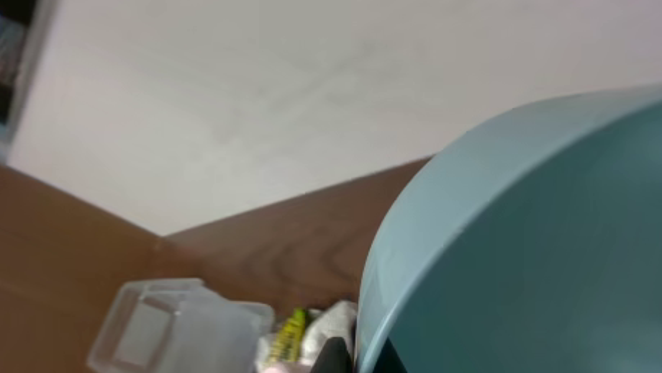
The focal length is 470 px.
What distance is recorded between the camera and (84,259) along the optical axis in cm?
104.5

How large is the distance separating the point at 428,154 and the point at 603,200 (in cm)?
36.4

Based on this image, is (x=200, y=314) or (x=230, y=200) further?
(x=230, y=200)

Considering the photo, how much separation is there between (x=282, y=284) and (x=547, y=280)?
48.3 centimetres

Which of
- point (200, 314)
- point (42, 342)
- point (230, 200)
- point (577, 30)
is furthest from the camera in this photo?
point (42, 342)

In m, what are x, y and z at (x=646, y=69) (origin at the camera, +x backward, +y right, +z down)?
(-0.311, 0.215, -0.079)

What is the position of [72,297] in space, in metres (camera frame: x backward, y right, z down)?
(-1.017, -0.559, 0.241)

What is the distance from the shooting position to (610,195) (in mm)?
122

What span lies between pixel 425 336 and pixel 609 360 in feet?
0.19

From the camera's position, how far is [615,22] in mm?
289

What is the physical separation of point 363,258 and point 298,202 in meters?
0.20

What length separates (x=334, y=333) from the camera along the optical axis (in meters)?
0.40

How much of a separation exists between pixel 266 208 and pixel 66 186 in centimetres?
53.4

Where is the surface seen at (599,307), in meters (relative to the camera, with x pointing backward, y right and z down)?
(-0.134, 0.080, 0.036)

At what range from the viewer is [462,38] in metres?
0.34

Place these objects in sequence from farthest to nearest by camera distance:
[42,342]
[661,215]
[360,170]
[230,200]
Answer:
[42,342], [230,200], [360,170], [661,215]

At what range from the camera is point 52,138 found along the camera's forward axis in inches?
30.86

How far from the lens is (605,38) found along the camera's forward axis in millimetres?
301

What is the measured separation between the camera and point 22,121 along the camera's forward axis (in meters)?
0.77

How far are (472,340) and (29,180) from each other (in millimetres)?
1116

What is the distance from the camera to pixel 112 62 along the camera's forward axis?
0.52 metres

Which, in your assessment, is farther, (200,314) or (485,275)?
(200,314)

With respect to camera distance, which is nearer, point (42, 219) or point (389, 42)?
point (389, 42)
